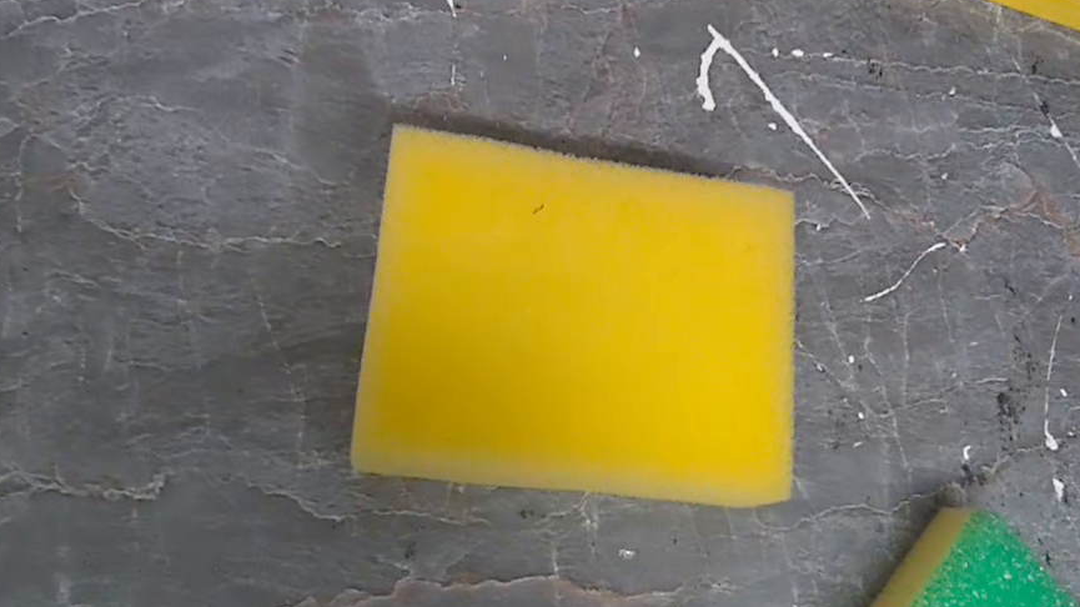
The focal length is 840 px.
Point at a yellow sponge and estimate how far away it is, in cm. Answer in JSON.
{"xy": [578, 315], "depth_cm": 18.7}
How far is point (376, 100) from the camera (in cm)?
21.9
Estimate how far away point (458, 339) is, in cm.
18.0
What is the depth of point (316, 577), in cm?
19.1
